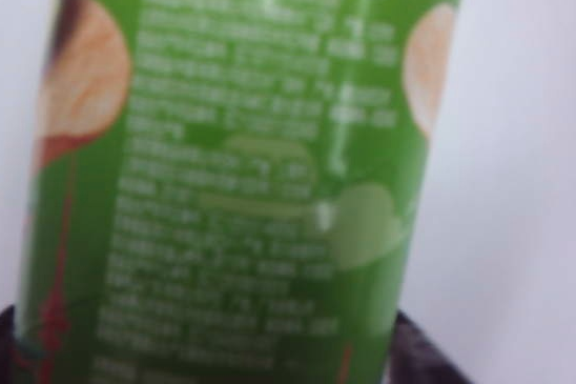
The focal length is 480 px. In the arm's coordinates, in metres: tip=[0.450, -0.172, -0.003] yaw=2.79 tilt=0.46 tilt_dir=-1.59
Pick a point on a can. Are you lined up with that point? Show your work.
Can: pixel (245, 76)
Spot straight below the gripper: (234, 263)
Error right in the image ≈ 0.013 m
Error up in the image ≈ 0.047 m
Image right, in the arm's axes = (cos(yaw), sin(yaw)) = (cos(2.79), sin(2.79)) = (-0.939, 0.344)
Image up, in the arm's axes = (-sin(yaw), cos(yaw)) = (-0.344, -0.939)
Move = error right * image right + error up * image up = 0.013 * (-0.939, 0.344) + 0.047 * (-0.344, -0.939) = (-0.028, -0.040) m
Target = tip + move = (0.450, -0.172) + (-0.028, -0.040) = (0.422, -0.212) m
Distance to move = sqrt((-0.028)^2 + (-0.040)^2) = 0.049 m
Lined up (within 0.02 m)? 0.049 >= 0.02, so no
